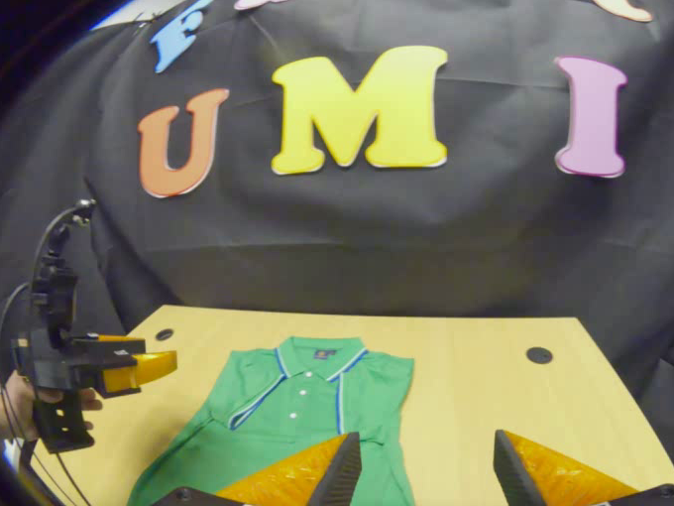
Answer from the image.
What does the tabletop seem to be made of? It seems to be made of light-colored wood or a wood-look laminate.
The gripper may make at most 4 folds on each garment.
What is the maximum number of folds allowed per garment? 4 folds
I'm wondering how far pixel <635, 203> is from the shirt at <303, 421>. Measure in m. 0.770 metres.
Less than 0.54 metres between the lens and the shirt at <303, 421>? Yes.
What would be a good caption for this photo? A green shirt lies on a light wooden table in front of a black backdrop with colorful letters.
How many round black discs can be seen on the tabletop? There are two round black discs on the tabletop.
